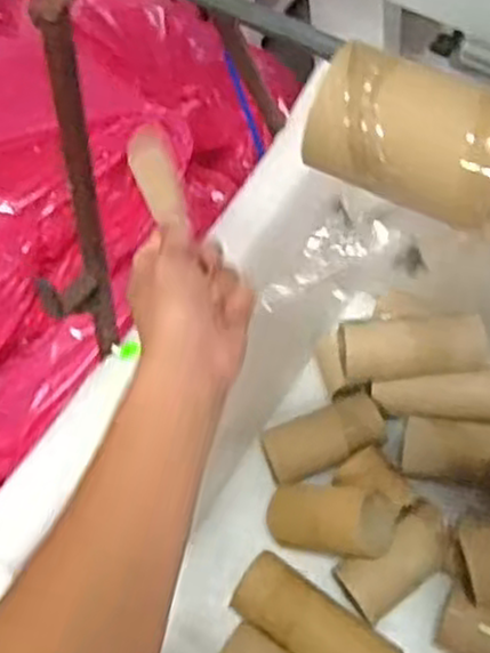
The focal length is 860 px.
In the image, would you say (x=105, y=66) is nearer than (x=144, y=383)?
No

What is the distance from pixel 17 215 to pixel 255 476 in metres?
0.486

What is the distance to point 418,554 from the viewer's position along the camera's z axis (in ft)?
3.708

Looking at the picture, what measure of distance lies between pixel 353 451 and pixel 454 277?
0.979 ft

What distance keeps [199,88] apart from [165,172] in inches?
35.00

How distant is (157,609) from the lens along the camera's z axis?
38.6cm

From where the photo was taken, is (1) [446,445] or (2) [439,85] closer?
(2) [439,85]

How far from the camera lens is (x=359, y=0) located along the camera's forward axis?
90.6cm

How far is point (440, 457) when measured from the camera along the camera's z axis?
45.33 inches

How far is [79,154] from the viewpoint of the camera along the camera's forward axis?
26.85 inches

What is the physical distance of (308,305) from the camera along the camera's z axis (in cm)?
124.0

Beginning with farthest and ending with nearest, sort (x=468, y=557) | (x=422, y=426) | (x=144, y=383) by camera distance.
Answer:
(x=422, y=426) → (x=468, y=557) → (x=144, y=383)

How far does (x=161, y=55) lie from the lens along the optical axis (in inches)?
53.72

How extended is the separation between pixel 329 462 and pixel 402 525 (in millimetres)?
132

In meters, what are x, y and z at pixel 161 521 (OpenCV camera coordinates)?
(-0.036, 0.084, 0.393)

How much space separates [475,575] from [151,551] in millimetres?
755

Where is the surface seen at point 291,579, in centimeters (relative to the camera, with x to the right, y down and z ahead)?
(6.1, 31.2, 111.9)

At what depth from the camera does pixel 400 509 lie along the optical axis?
1.112m

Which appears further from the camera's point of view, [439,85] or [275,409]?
[275,409]

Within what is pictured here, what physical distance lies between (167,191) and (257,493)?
2.515 ft

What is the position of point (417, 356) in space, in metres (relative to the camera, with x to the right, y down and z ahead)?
(0.240, 0.041, 1.192)

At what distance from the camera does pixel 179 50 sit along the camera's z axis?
1.358 meters

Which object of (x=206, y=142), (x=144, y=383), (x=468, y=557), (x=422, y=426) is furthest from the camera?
(x=206, y=142)
